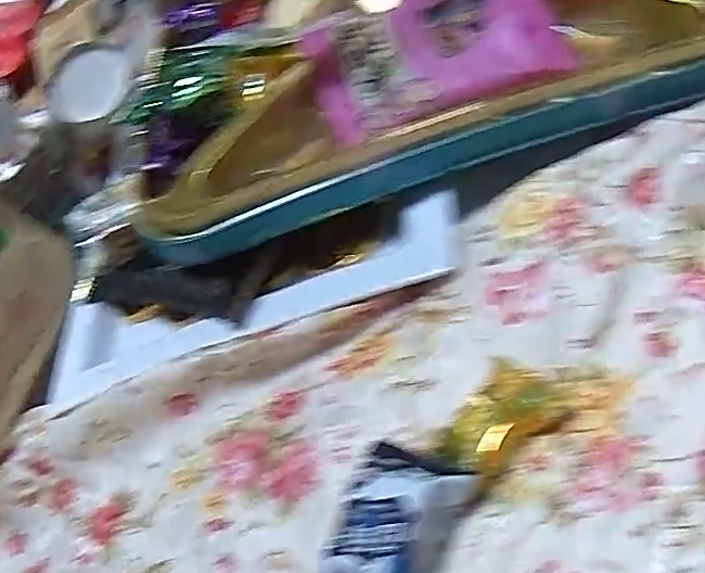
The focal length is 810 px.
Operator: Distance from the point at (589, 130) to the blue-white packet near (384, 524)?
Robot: Looks like 18.7 cm.
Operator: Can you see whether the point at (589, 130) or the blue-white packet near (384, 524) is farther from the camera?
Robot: That's the point at (589, 130).
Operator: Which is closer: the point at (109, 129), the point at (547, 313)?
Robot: The point at (547, 313) is closer to the camera.
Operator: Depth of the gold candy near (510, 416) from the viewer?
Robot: 27.2 cm from the camera.
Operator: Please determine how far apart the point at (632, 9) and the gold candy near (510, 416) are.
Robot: Somewhere around 18.8 cm.
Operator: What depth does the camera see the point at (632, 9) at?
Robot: Roughly 32.6 cm from the viewpoint.
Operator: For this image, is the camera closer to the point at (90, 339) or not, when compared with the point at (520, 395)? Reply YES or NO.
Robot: NO.
